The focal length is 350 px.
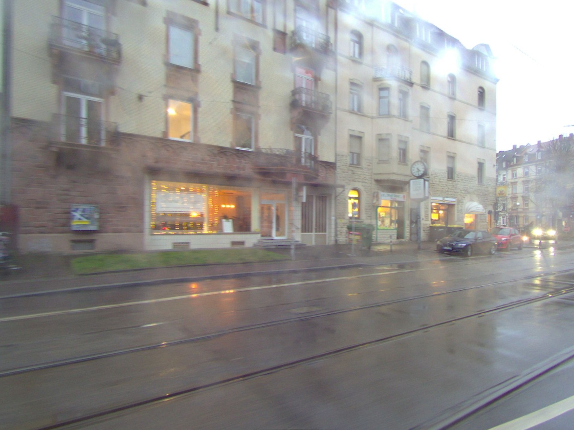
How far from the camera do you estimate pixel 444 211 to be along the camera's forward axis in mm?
29688

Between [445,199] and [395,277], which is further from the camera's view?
[445,199]

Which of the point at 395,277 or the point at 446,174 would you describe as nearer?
the point at 395,277

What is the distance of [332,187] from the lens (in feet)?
74.0

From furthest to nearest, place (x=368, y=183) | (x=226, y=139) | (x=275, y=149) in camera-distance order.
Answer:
(x=368, y=183) > (x=275, y=149) > (x=226, y=139)

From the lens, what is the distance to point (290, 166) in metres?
19.8

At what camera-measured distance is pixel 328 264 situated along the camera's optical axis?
13.3 m

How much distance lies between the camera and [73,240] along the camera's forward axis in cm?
1491

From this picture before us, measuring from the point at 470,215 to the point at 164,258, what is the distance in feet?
98.7

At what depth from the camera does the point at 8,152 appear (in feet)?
44.8

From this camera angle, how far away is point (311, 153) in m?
22.0

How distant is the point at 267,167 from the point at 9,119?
36.2 feet

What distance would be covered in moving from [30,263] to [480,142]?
3560cm

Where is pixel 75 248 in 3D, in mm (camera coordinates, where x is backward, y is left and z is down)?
(-14962, 8773, 1322)

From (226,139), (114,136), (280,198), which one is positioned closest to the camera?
(114,136)

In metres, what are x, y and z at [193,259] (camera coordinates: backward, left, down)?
(-11.99, 3.12, 1.45)

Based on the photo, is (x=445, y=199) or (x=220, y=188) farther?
(x=445, y=199)

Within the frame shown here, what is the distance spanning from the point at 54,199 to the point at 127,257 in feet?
15.8

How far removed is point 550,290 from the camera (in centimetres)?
794

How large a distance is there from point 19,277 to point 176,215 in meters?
11.5

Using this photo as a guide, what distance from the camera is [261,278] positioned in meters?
13.4

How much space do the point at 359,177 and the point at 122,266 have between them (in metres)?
17.1

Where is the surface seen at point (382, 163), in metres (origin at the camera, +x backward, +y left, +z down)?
(-24.39, -6.64, -3.42)
